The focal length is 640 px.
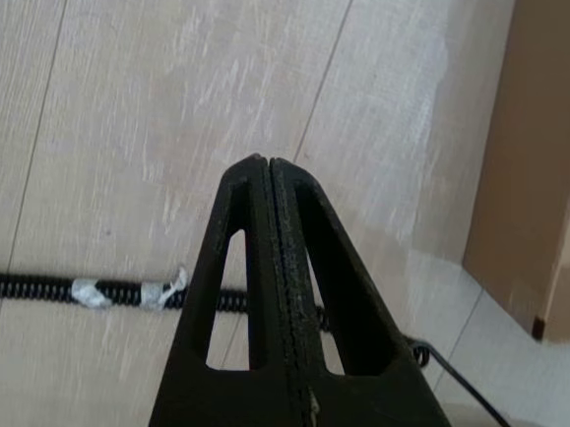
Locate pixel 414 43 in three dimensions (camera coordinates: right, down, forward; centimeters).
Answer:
(10.2, -13.6, 52.1)

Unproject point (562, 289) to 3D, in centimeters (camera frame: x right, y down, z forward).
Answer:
(22.6, 6.3, 55.0)

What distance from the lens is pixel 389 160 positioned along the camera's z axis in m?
0.552

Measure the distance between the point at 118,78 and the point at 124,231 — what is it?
0.131 meters

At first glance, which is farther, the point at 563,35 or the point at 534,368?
the point at 534,368

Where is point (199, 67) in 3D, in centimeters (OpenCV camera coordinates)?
(-6.9, -11.6, 50.2)

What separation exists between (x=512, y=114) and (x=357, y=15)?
0.145 meters

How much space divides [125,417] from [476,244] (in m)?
0.362

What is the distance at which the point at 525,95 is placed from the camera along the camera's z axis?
0.507 metres

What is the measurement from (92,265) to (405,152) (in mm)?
286

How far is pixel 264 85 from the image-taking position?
514 millimetres

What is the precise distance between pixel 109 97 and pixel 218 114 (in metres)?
0.088

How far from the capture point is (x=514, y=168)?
51.9 centimetres

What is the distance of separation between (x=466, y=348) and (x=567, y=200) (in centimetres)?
22.4

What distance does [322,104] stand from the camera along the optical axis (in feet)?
1.728

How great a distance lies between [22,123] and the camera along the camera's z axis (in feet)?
1.622

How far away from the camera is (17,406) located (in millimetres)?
584

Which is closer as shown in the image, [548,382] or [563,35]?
[563,35]

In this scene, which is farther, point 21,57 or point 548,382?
point 548,382

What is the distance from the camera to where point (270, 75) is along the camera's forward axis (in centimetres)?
51.2

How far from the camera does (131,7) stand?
0.478 metres
